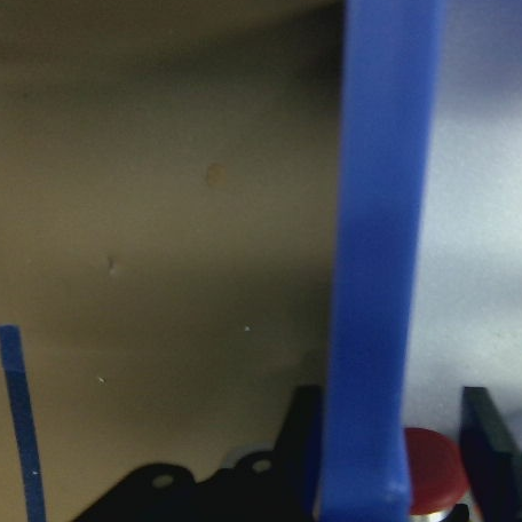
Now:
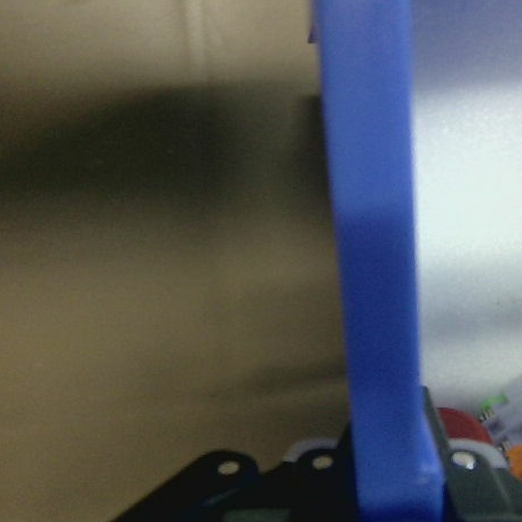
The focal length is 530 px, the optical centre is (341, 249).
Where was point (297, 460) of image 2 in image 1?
on the gripper
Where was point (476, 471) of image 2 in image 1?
on the gripper
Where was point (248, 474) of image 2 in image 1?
on the gripper
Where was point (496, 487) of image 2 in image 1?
on the gripper
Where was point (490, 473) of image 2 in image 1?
on the gripper
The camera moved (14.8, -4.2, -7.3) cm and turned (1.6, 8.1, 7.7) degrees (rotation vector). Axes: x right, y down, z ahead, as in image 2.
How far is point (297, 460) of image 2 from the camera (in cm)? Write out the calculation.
In image 1: it moves with the camera, so can't triangulate
Depth by eye: about 11.4 cm
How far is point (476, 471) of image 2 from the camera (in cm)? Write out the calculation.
In image 1: it moves with the camera, so can't triangulate
Depth by eye: about 10.9 cm
